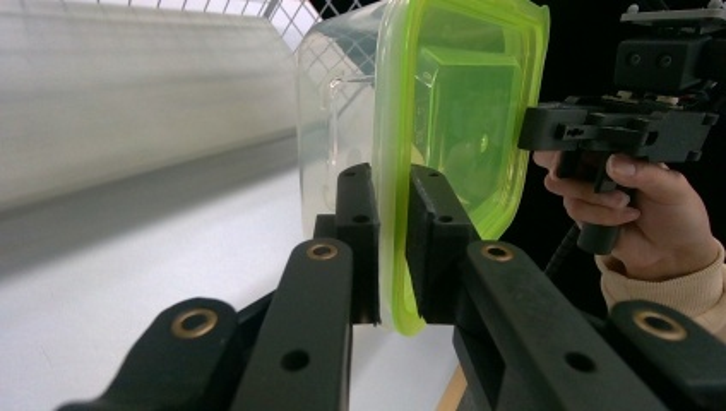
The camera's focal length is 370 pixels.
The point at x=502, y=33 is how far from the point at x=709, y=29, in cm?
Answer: It's about 14.0 cm.
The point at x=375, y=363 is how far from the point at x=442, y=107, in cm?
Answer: It's about 23.2 cm.
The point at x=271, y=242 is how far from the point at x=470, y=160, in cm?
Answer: It's about 18.4 cm.
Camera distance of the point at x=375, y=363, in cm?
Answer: 32.2 cm, roughly.
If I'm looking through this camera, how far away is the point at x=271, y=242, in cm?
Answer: Its depth is about 31.5 cm.
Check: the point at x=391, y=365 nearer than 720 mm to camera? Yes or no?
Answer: Yes.
